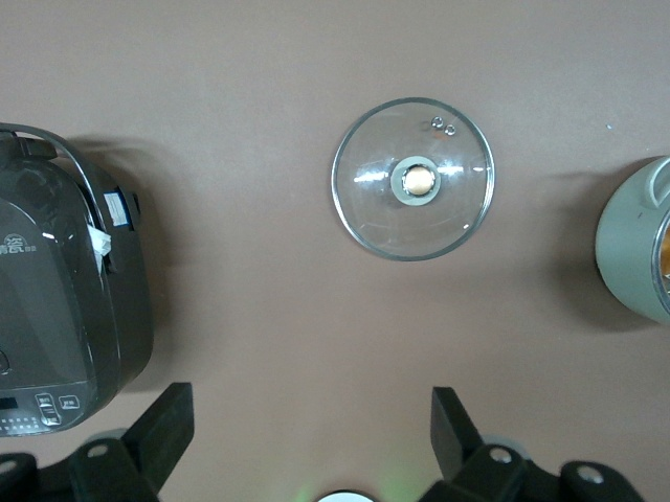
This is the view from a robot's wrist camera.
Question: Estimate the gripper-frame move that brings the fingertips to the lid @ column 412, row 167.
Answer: right: 0.112 m, then up: 0.147 m, then forward: 0.406 m

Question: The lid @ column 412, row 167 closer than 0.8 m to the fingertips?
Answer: yes

